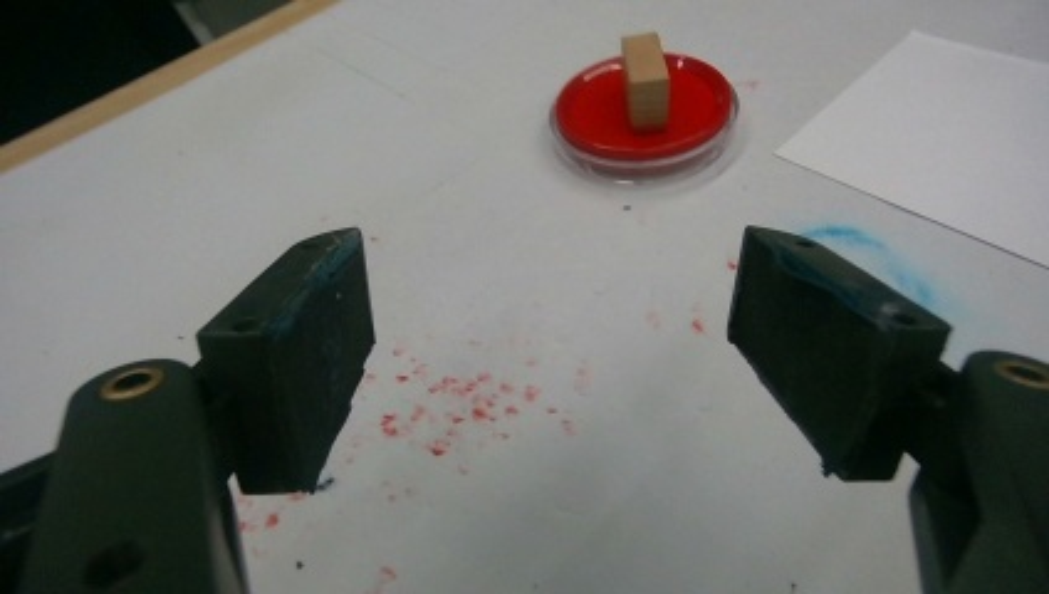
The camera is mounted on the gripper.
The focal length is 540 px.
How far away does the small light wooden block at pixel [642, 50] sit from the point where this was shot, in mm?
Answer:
212 mm
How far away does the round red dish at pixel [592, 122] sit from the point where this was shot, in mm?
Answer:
228 mm
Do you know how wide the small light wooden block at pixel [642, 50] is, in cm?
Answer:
1.6 cm
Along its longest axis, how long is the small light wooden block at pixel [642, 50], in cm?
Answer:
3.8 cm
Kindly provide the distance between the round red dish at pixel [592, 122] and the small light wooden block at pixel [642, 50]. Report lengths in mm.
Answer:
34 mm
